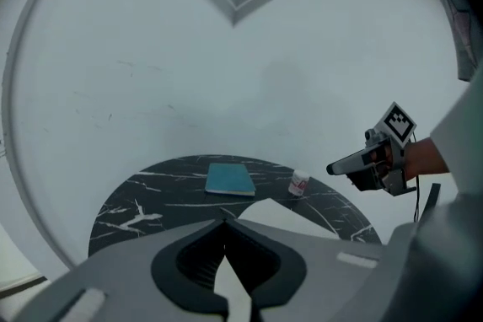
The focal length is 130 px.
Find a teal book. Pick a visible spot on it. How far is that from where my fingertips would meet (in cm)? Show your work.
Where the fingertips would meet: at (235, 217), depth ≈ 11.0 cm
Teal book: at (231, 179), depth ≈ 43.3 cm
Ahead = object depth − fingertip depth = 43.3 − 11.0 = 32.3 cm
Right of the fingertips ≈ 0.7 cm
Down from the fingertips ≈ 1.7 cm
Distance = √(ahead² + right² + down²) = √(32.3² + 0.7² + 1.7²) = 32.4 cm
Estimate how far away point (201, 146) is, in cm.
73.0
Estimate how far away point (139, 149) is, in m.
0.423
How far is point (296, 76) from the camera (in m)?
0.550
